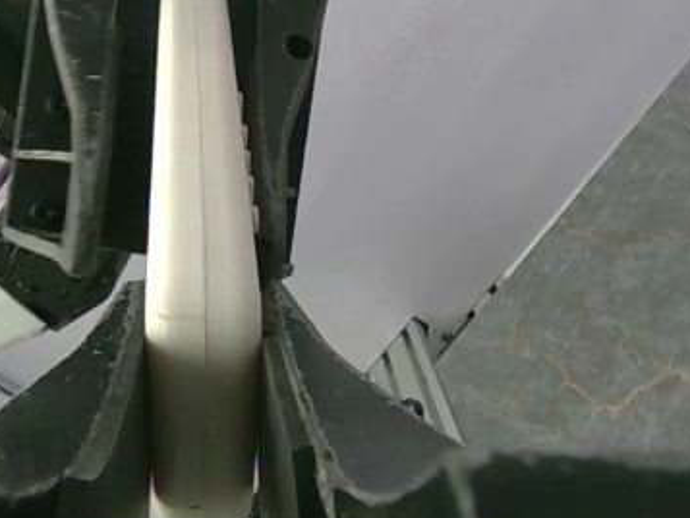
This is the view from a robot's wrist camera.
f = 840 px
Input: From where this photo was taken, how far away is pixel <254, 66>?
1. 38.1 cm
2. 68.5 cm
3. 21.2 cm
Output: 3
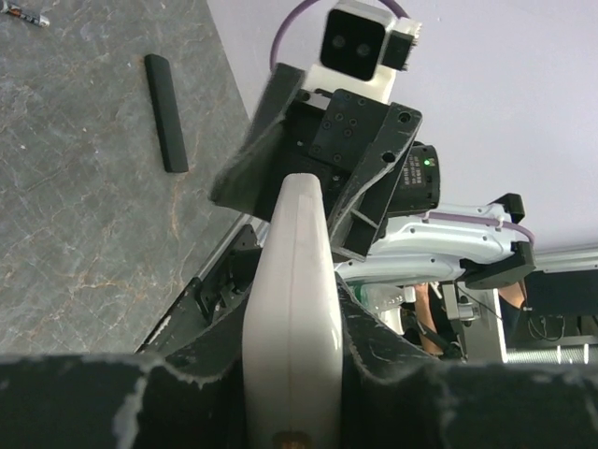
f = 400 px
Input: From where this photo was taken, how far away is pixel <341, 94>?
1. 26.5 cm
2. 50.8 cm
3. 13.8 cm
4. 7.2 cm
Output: 1
